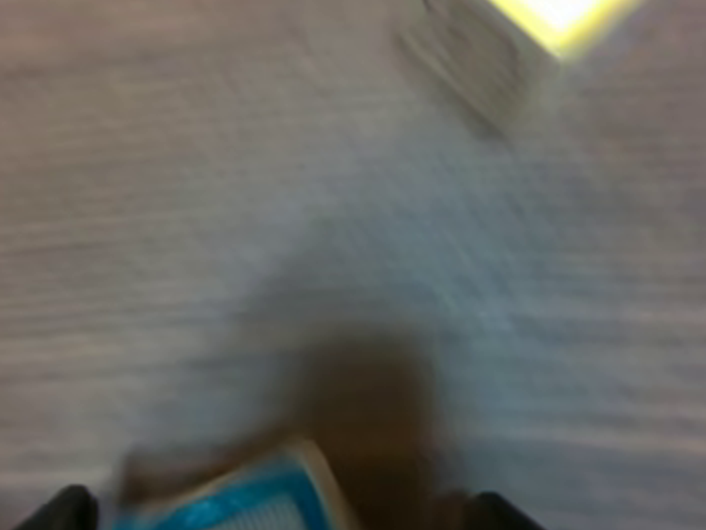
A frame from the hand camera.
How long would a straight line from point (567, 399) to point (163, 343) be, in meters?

0.07

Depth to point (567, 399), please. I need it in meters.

0.10

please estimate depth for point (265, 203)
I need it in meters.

0.11

